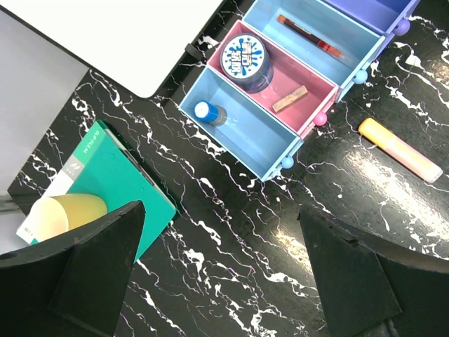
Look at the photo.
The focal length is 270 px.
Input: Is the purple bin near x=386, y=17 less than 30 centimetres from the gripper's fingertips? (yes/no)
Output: No.
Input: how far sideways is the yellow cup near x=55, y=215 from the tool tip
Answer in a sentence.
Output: My estimate is 27.8 centimetres left.
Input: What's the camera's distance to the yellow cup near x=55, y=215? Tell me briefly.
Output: Somewhere near 44.3 centimetres.
